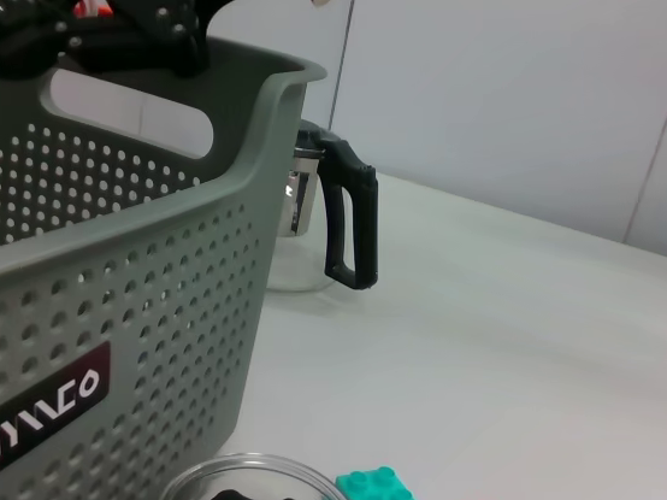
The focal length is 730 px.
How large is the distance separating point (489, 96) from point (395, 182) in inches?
6.14

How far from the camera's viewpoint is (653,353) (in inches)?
23.40

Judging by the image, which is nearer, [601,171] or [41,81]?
[41,81]

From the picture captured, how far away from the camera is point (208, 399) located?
0.321m

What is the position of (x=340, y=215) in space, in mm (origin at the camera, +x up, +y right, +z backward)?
(27, 5, -554)

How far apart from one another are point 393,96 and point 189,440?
70.9 cm

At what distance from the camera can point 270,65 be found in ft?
1.148

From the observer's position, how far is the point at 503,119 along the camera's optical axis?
91.1 cm

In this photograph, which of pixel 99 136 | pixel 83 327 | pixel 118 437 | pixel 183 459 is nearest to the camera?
pixel 83 327

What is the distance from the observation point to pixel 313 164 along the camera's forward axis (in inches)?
21.14

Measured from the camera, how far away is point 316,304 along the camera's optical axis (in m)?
0.562

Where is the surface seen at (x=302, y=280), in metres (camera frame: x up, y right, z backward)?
(-0.024, -0.025, -0.589)

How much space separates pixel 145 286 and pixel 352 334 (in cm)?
29.8

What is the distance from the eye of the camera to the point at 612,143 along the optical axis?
0.876m

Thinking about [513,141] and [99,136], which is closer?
[99,136]

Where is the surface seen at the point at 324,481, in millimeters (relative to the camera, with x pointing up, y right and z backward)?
(-111, -4, -353)

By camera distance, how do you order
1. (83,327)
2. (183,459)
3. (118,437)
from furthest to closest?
(183,459)
(118,437)
(83,327)

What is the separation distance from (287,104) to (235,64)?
8.5 centimetres

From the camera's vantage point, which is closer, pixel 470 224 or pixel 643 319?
pixel 643 319

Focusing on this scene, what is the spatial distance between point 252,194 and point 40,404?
0.117m

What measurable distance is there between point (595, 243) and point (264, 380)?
0.541 m

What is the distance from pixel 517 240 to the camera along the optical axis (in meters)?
0.811

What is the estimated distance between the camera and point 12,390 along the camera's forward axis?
0.198 m
